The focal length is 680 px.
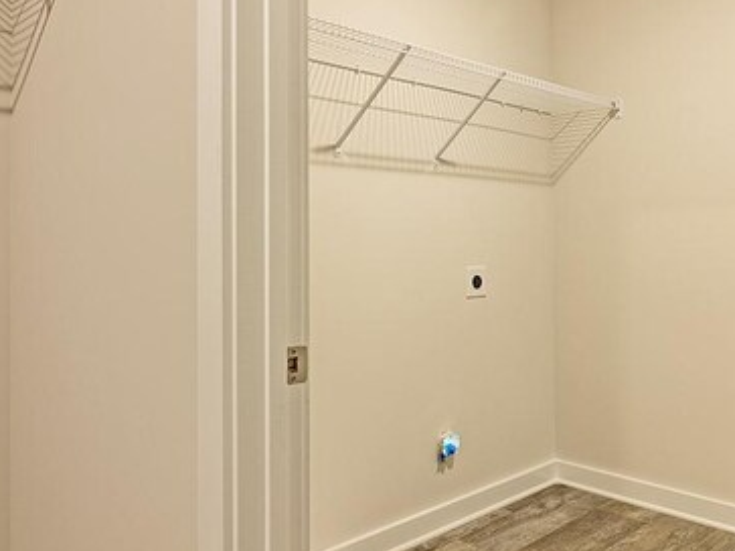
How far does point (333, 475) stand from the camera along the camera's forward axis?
231 cm

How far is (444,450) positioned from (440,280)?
0.67m

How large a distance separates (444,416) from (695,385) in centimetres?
105

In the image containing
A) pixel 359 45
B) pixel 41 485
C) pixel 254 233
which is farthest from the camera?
pixel 359 45

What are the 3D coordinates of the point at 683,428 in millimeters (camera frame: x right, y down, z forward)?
(1298, 636, 2963)

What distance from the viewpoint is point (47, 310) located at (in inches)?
57.3

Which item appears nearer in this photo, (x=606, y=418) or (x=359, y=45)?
(x=359, y=45)

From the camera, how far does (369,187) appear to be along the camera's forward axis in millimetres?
2428

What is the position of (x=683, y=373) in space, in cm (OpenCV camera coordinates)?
(129, 41, 296)

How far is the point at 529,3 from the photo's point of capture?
10.4 ft

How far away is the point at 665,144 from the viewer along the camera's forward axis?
117 inches

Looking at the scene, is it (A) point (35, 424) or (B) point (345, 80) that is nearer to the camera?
(A) point (35, 424)

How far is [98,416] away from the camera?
1.27 m

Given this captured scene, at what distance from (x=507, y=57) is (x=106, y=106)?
2.19 m

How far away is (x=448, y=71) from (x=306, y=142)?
5.71 ft

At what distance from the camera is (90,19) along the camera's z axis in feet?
4.25

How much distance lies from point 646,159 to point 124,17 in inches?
96.2

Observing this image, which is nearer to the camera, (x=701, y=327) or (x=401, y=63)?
(x=401, y=63)

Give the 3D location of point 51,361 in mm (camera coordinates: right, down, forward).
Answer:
(-703, 191, 1447)

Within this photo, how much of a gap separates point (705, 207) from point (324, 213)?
1.61 m

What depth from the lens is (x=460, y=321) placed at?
281cm

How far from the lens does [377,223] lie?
8.05 feet

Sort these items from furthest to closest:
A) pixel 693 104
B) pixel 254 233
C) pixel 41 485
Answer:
pixel 693 104 > pixel 41 485 > pixel 254 233
